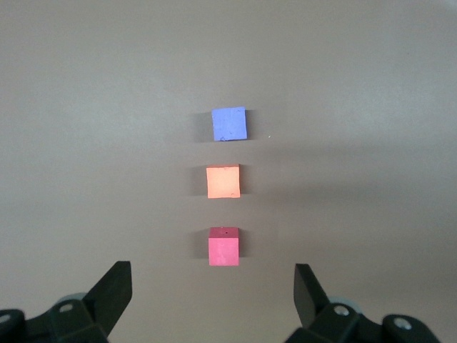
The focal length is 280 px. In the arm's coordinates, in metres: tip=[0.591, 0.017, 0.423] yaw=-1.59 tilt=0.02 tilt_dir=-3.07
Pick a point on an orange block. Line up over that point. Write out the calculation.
Orange block: at (223, 181)
Where the gripper would land: (225, 185)
Offset right in the image ≈ -0.003 m
Offset up in the image ≈ 0.007 m
Image right, in the arm's axes = (cos(yaw), sin(yaw)) = (cos(-1.59), sin(-1.59)) = (-0.019, -1.000)
Image up, in the arm's axes = (-sin(yaw), cos(yaw)) = (1.000, -0.019)
Move = offset right × image right + offset up × image up = -0.003 × (-0.019, -1.000) + 0.007 × (1.000, -0.019) = (0.007, 0.003) m
New position = tip + move = (0.591, 0.017) + (0.007, 0.003) = (0.598, 0.020) m
Distance to move = √(0.007² + 0.003²) = 0.008 m
Already lined up (within 0.02 m)? 0.008 < 0.02, so yes
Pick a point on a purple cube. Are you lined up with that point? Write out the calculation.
Purple cube: at (229, 124)
Where the gripper would land: (225, 185)
Offset right in the image ≈ 0.011 m
Offset up in the image ≈ 0.114 m
Image right, in the arm's axes = (cos(yaw), sin(yaw)) = (cos(-1.59), sin(-1.59)) = (-0.019, -1.000)
Image up, in the arm's axes = (-sin(yaw), cos(yaw)) = (1.000, -0.019)
Move = offset right × image right + offset up × image up = 0.011 × (-0.019, -1.000) + 0.114 × (1.000, -0.019) = (0.114, -0.013) m
New position = tip + move = (0.591, 0.017) + (0.114, -0.013) = (0.705, 0.004) m
Distance to move = √(0.114² + (-0.013)²) = 0.115 m
Lined up (within 0.02 m)? 0.115 ≥ 0.02, so no
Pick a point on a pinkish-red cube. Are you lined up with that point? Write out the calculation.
Pinkish-red cube: at (223, 247)
Where the gripper would land: (225, 185)
Offset right in the image ≈ -0.006 m
Offset up in the image ≈ -0.127 m
Image right, in the arm's axes = (cos(yaw), sin(yaw)) = (cos(-1.59), sin(-1.59)) = (-0.019, -1.000)
Image up, in the arm's axes = (-sin(yaw), cos(yaw)) = (1.000, -0.019)
Move = offset right × image right + offset up × image up = -0.006 × (-0.019, -1.000) + (-0.127) × (1.000, -0.019) = (-0.127, 0.008) m
New position = tip + move = (0.591, 0.017) + (-0.127, 0.008) = (0.464, 0.025) m
Distance to move = √((-0.127)² + 0.008²) = 0.127 m
Lined up (within 0.02 m)? 0.127 ≥ 0.02, so no
